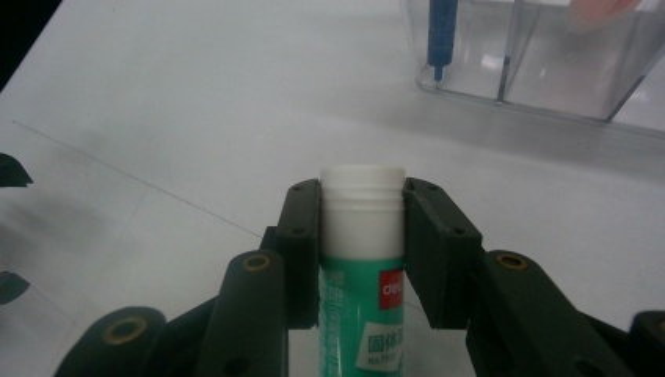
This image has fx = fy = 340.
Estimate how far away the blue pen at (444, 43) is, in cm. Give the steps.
True size: about 1.2 cm
Opposite edges: (428, 42), (454, 44)
Size in pixels = sqrt((454 - 428)^2 + (44 - 42)^2) = 26 px
Depth = focal length * true size / size in pixels = 340 * 1.2 / 26 = 15.7 cm
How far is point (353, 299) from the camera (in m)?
0.08
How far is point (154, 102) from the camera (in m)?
0.24
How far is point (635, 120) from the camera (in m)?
0.14
